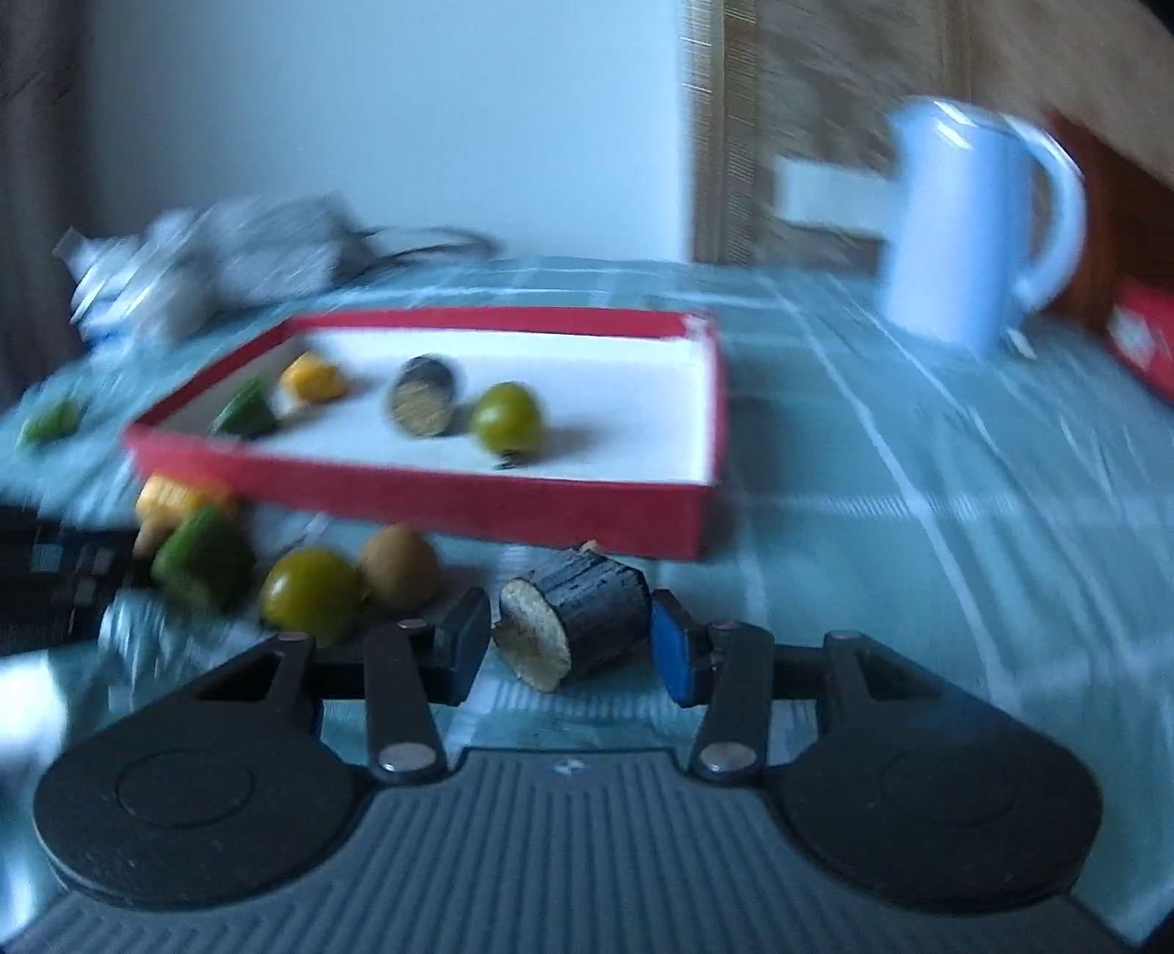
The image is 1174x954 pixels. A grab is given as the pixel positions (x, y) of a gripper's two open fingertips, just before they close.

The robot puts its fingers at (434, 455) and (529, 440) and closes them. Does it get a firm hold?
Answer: No

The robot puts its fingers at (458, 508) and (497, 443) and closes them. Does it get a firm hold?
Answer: No

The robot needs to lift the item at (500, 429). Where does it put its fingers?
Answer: [[440, 454], [580, 432]]

